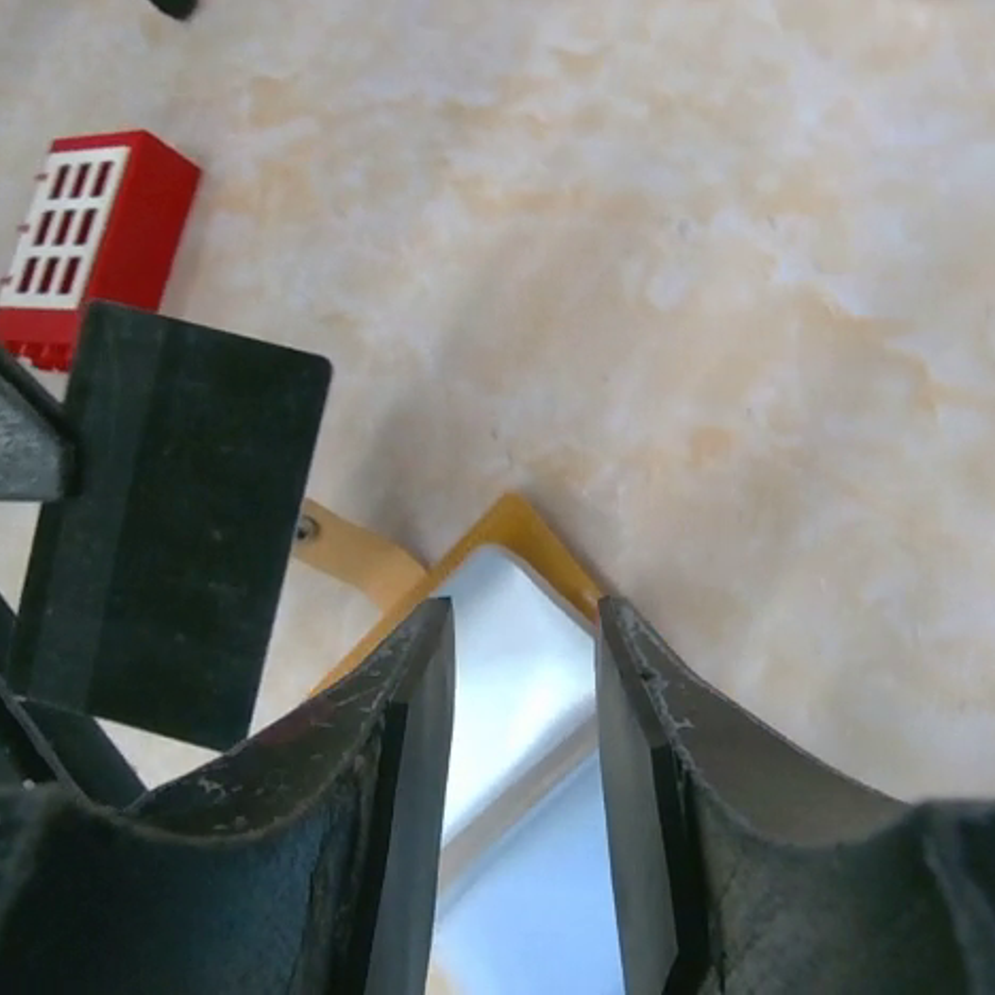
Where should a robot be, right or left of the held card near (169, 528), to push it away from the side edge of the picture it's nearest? left
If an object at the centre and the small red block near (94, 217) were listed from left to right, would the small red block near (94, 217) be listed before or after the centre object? before
